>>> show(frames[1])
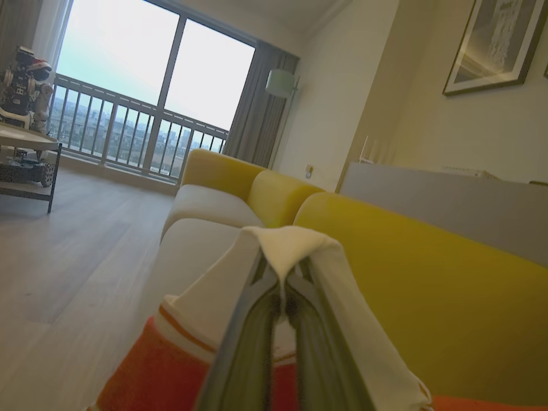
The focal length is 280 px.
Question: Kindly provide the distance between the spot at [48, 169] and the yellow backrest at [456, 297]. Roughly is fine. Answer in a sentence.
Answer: I get 269 centimetres.

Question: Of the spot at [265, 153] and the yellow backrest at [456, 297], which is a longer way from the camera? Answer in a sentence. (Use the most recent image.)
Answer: My answer is the spot at [265, 153].

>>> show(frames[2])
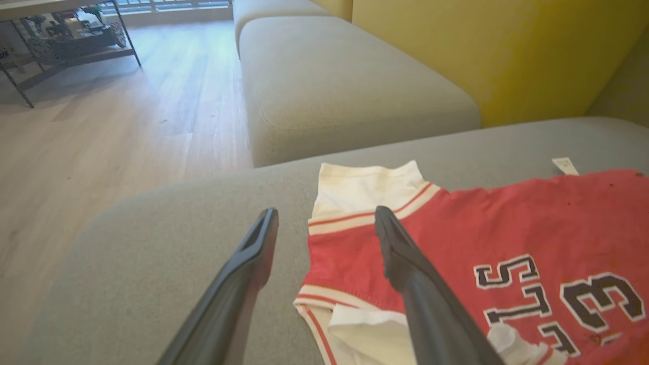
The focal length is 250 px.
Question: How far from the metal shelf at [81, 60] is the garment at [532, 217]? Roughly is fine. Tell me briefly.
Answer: Looks like 252 centimetres.

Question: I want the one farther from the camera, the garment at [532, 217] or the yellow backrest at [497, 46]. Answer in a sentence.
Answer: I'd go with the yellow backrest.

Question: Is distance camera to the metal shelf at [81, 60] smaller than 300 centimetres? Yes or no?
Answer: yes

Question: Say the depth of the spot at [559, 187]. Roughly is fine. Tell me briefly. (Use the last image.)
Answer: Approximately 30 centimetres.

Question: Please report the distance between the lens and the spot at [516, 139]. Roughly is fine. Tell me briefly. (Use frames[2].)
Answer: Looks like 42 centimetres.

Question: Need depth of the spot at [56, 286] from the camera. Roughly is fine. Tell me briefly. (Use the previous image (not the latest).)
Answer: 113 centimetres from the camera.

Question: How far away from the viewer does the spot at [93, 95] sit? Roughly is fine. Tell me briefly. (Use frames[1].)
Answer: Approximately 301 centimetres.

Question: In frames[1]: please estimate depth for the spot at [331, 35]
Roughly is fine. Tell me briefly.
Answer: About 261 centimetres from the camera.

